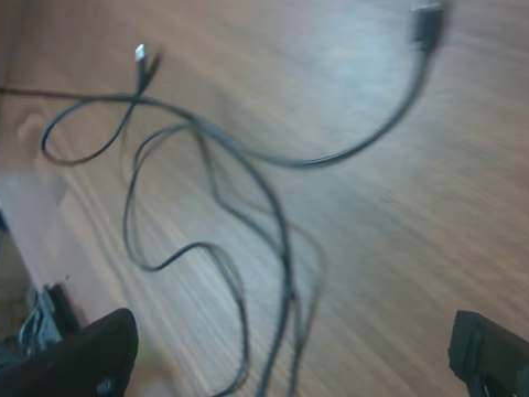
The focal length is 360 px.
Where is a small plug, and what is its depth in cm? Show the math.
Pixel: (424, 39)
Endpoints: (414, 26), (443, 27)
Apparent size = sqrt((443 - 414)^2 + (27 - 26)^2) = 29 px
Physical size: about 1.8 cm
Depth = focal length * physical size / apparent size = 360 * 1.8 / 29 = 22.3 cm
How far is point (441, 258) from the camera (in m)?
0.205
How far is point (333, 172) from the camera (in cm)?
24.8
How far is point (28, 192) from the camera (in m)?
0.568
